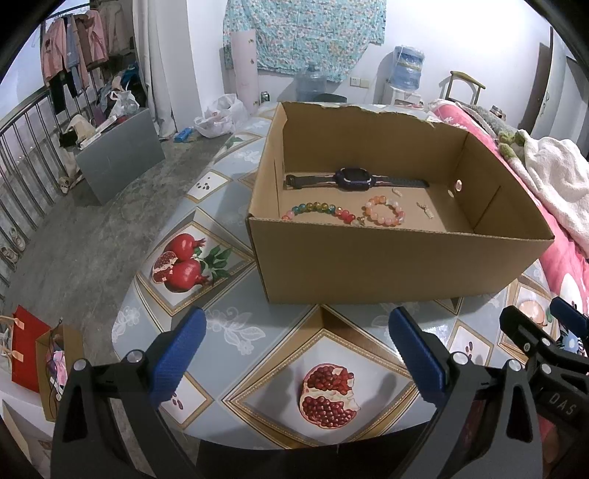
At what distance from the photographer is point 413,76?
1211 millimetres

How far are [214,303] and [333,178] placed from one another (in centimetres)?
22.9

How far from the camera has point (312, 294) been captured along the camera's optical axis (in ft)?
0.615

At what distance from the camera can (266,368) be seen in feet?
0.568

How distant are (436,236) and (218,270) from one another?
8.02 inches

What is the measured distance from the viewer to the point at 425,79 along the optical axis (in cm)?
133.2

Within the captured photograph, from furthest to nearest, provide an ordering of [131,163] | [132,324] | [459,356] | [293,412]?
1. [131,163]
2. [132,324]
3. [293,412]
4. [459,356]

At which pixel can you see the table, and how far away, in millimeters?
(235, 332), 192 millimeters

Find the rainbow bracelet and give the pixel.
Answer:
[320,210]

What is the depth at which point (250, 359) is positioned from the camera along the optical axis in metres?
0.177

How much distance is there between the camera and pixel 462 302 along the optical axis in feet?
0.655

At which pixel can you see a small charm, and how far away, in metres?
(425, 210), 0.280 metres

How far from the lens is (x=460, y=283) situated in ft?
0.561

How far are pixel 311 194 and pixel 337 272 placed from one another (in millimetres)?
167

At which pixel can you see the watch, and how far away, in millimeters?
(353, 179), 297 millimeters

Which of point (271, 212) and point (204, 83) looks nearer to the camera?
point (271, 212)

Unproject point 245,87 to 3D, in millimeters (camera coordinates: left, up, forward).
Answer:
(422, 1379, 1553)

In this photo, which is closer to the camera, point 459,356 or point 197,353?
point 459,356

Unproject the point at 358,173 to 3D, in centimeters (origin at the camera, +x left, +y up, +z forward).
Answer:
(-9.1, 10.7, 30.4)

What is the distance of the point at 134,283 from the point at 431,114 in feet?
2.806

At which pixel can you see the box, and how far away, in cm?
[398, 265], 14.7 cm

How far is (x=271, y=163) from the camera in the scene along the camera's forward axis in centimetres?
18.7
